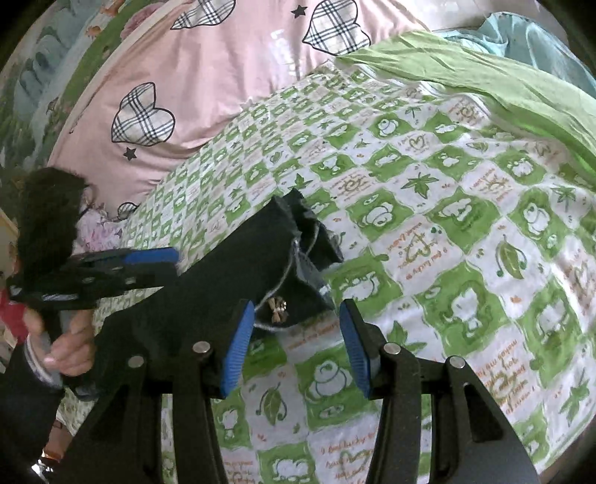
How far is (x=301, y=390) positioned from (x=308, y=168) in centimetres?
21.3

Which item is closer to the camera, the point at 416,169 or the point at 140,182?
the point at 416,169

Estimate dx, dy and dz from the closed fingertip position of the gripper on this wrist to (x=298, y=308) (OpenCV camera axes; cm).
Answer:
(0.0, 0.0, 0.3)

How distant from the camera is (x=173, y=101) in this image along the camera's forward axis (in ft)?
1.379

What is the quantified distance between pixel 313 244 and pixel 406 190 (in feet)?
0.270

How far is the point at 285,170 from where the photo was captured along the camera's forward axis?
0.272 metres

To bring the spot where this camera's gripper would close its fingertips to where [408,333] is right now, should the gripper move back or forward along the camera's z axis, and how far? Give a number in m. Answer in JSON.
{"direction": "back", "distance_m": 0.029}

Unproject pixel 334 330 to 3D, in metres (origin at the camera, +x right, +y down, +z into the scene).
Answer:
(0.022, 0.048, 0.124)

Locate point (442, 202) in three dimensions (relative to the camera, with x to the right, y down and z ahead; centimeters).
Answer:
(9.8, -2.9, 13.0)

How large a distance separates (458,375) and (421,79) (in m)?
0.358

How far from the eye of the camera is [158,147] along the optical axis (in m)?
0.470

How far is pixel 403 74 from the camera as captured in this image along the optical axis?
0.865 feet

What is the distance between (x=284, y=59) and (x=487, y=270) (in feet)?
1.930

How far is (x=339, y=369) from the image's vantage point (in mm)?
109

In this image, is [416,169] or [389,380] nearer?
[389,380]

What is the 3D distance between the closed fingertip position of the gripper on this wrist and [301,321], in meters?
0.010

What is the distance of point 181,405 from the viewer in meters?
0.047

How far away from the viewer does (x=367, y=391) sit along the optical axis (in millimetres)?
64

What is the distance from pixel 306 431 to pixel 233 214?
0.248 meters

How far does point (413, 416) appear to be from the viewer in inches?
1.71

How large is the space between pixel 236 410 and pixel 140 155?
62.4 centimetres

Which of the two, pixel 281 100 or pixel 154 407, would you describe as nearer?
pixel 154 407

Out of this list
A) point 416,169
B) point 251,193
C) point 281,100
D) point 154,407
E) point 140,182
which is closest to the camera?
point 154,407

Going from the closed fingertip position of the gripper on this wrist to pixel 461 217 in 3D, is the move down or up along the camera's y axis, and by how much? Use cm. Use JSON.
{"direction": "up", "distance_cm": 5.4}

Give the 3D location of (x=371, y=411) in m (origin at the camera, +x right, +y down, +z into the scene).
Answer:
(0.037, 0.080, 0.086)

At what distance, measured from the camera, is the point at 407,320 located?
103mm

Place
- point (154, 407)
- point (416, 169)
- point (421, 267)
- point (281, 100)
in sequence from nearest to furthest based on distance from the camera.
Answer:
point (154, 407) → point (421, 267) → point (416, 169) → point (281, 100)
